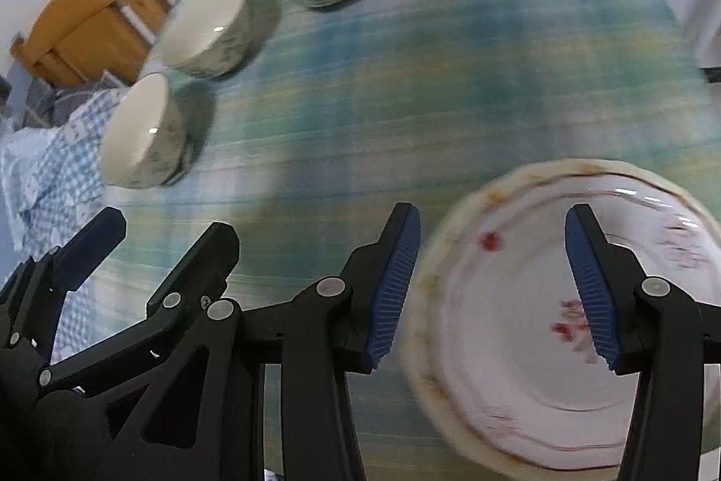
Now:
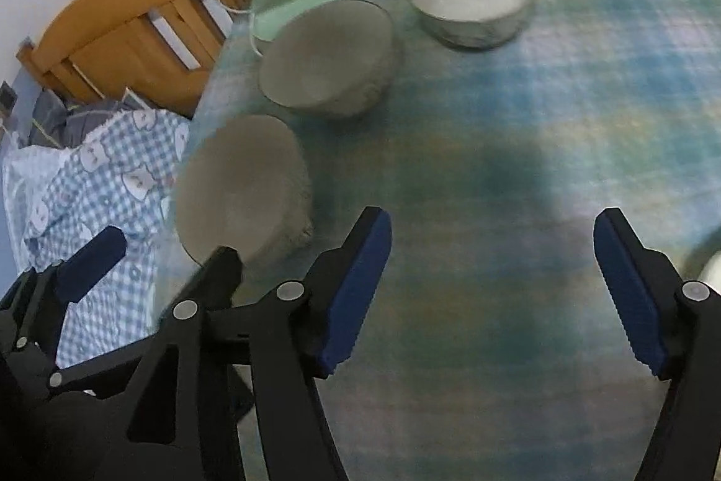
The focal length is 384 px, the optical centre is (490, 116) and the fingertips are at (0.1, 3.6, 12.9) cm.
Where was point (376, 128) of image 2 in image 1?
[244, 81]
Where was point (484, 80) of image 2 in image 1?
[327, 34]
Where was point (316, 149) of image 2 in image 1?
[203, 101]
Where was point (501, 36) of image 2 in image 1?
out of view
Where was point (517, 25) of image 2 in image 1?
out of view
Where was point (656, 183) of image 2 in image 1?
[448, 122]
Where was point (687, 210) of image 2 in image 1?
[476, 151]
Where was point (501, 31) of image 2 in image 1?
out of view
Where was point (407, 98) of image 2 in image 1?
[269, 55]
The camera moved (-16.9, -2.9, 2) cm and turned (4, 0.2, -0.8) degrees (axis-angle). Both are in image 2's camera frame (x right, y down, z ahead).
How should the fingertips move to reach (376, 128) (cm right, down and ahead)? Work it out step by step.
Same point in image 1: (244, 81)
Lens distortion: too large to triangulate
Depth by eye ≈ 33.7 cm
Right of the camera ≈ -10.3 cm
Down from the camera ≈ 1.1 cm
From the fingertips = (right, down, depth) − fingertips = (-10.3, 1.1, 33.7) − (0.1, 3.6, 12.9) = (-10.4, -2.5, 20.8) cm
Is that point where the fingertips would close? no
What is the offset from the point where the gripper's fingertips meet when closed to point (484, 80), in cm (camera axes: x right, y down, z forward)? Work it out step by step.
Same point in image 1: (327, 34)
Lens distortion: too large to triangulate
Depth by eye ≈ 36.0 cm
Right of the camera = (x − centre x) × depth ÷ focal length = (484 − 490) × 36.0 ÷ 384 = -0.6 cm
Down from the camera = (y − centre y) × depth ÷ focal length = (80 − 116) × 36.0 ÷ 384 = -3.4 cm
From the fingertips = (right, down, depth) − fingertips = (-0.6, -3.4, 36.0) − (0.1, 3.6, 12.9) = (-0.7, -7.0, 23.1) cm
Is that point where the fingertips would close? no
